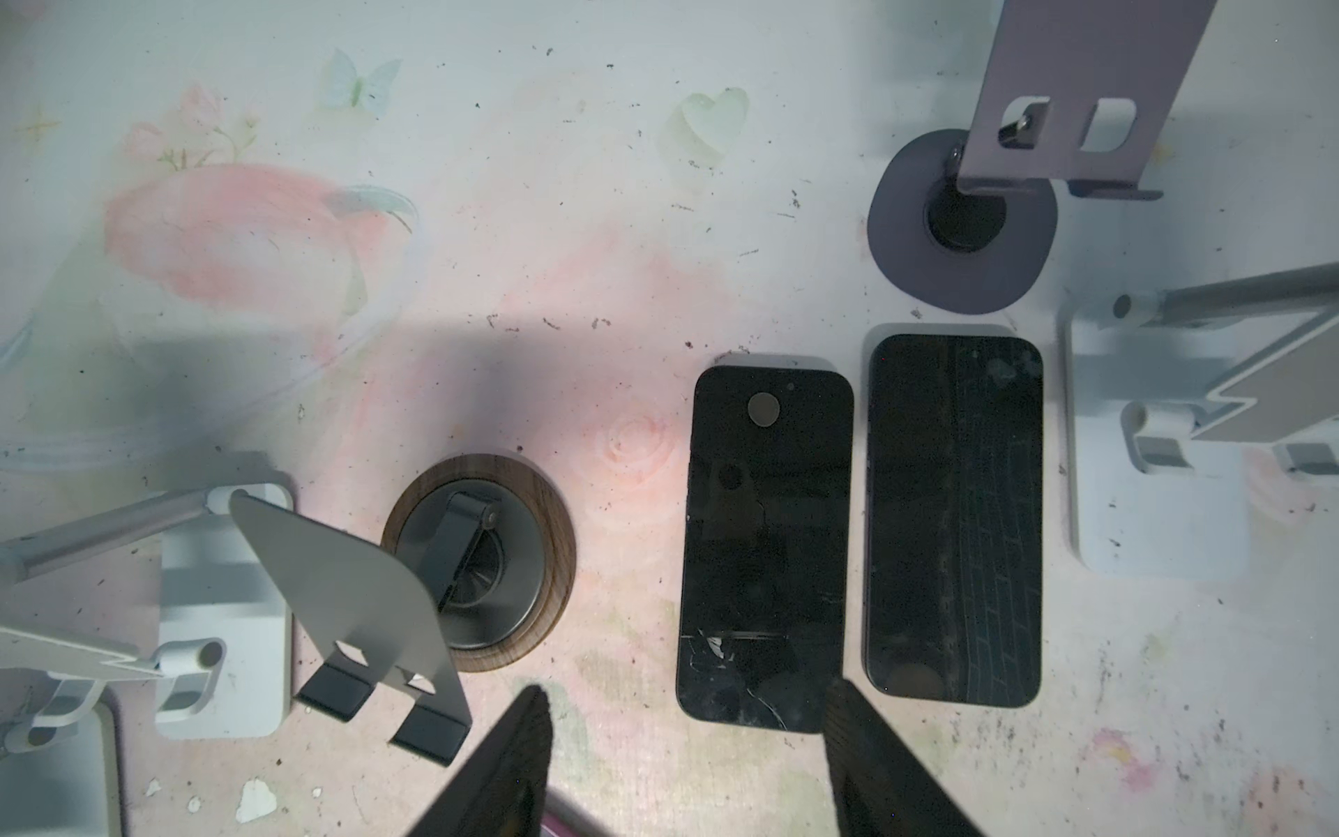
- To slide the white folding stand seen at (1132, 411) away from the centre of the photo, which side of it should you push on, left or right?
- Left.
- If this photo were placed immediately to the left of another photo, would the white folding stand seen at (1132, 411) be closer to the join than to this photo's outer edge?
- Yes.
